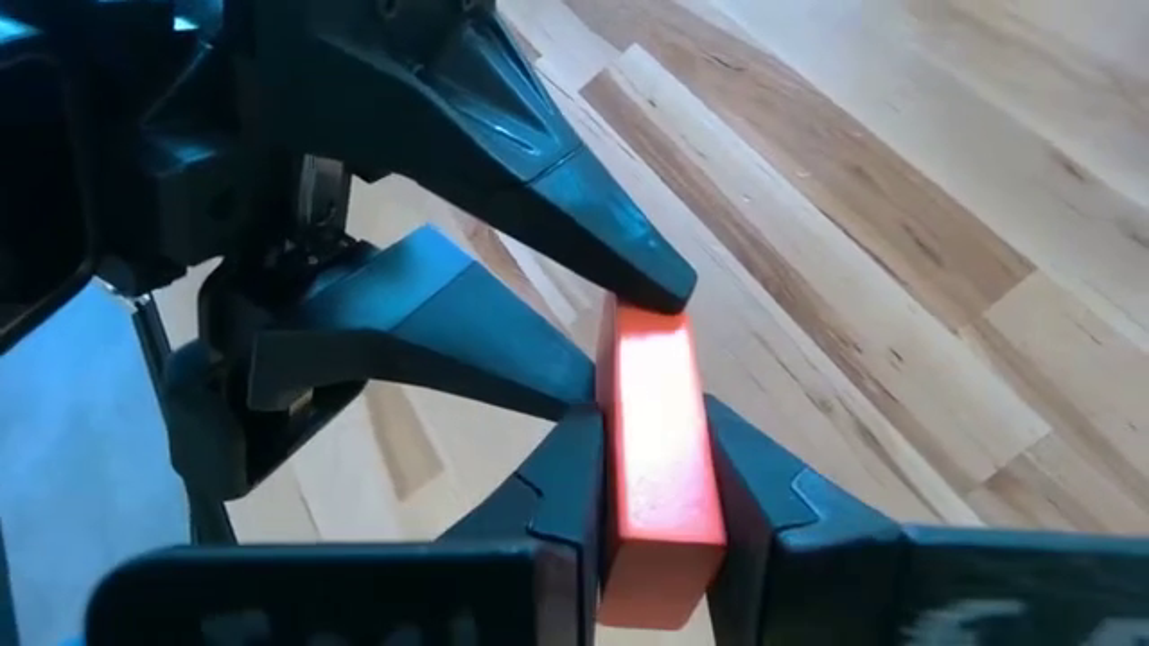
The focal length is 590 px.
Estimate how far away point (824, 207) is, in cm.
26.8
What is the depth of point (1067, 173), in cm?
24.0
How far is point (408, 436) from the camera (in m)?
0.305
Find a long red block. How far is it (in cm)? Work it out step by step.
Position in the image: (665, 517)
Edges: (611, 464), (712, 463)
Apparent span = √((712 − 611)² + (464 − 463)²) = 101 px
Physical span ≈ 1.4 cm
Distance = focal length × physical span ÷ apparent span = 590 × 1.4 ÷ 101 = 8.2 cm
